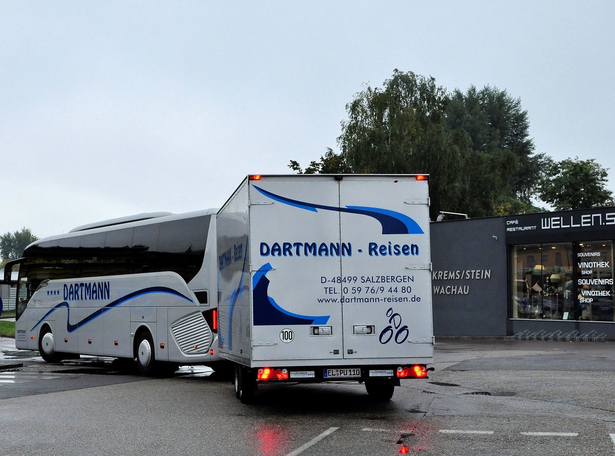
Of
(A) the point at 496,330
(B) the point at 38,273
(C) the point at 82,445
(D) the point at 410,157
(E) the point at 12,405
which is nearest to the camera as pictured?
(C) the point at 82,445

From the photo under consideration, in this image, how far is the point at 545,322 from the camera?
29641 mm

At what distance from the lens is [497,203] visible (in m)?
64.2

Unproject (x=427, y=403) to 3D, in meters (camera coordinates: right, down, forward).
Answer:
(1.81, 2.66, 11.61)

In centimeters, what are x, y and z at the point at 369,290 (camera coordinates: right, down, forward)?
(84, 85, 1037)

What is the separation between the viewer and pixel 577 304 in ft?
93.7

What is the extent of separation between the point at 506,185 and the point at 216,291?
159ft

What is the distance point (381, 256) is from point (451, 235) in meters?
23.3

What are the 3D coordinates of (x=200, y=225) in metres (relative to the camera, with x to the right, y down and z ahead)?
(-2.27, -0.05, 16.30)

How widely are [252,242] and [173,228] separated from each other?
720cm

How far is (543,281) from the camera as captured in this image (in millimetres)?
29969

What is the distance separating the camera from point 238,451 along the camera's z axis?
26.0 feet

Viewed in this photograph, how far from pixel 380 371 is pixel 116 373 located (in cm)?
988

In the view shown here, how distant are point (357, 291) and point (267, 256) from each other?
130cm

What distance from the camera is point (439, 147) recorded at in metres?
51.1

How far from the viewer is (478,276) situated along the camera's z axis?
32.2 metres

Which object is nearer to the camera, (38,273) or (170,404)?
(170,404)

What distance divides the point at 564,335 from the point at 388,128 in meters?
26.1

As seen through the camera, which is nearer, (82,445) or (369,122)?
(82,445)

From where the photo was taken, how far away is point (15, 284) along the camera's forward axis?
77.3 ft

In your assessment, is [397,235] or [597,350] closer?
[397,235]

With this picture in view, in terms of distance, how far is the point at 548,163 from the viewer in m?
66.6

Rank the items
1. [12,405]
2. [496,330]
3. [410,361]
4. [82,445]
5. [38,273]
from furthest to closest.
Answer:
[496,330]
[38,273]
[12,405]
[410,361]
[82,445]
